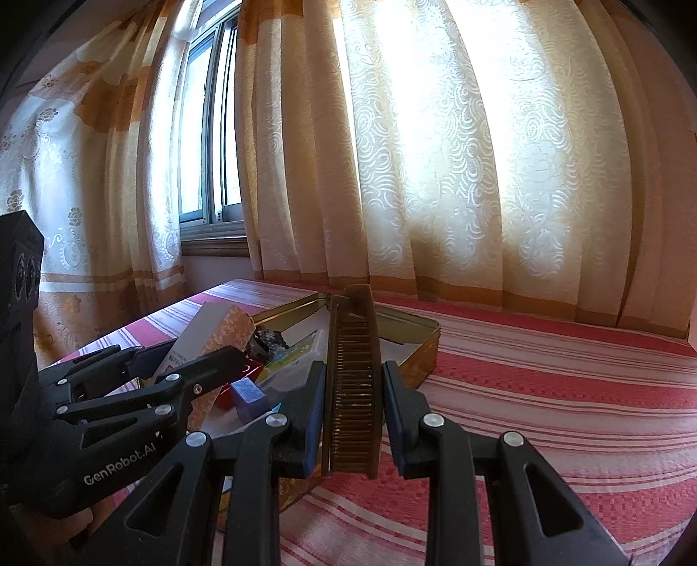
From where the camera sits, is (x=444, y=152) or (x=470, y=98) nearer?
(x=470, y=98)

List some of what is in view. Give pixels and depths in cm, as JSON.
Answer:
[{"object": "blue block", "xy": [248, 392], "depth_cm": 19.7}, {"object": "brown comb", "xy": [354, 383], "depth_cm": 11.1}, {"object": "box", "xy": [205, 335], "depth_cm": 13.2}, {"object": "red-and-white striped cloth", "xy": [566, 414], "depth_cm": 18.5}]

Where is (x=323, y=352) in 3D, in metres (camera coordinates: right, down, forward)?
(-0.024, 0.043, 0.218)

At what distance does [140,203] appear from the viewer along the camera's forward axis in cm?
69.8

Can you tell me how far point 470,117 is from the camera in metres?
0.312

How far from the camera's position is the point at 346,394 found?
10.8 centimetres

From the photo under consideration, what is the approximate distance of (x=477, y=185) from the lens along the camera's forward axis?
1.169 ft

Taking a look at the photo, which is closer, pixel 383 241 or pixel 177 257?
pixel 383 241

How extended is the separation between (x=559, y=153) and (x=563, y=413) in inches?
14.40

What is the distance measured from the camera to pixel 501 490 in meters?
0.052

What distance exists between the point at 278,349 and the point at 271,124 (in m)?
0.475

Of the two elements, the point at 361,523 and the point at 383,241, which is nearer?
the point at 361,523

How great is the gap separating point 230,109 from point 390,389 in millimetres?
1092

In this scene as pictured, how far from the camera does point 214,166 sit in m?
0.787

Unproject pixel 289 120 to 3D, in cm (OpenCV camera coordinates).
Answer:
(-12.7, -36.7, 44.7)

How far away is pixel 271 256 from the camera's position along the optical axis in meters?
0.618

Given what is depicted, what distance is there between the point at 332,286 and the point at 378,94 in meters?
0.396

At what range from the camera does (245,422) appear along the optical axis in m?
0.202
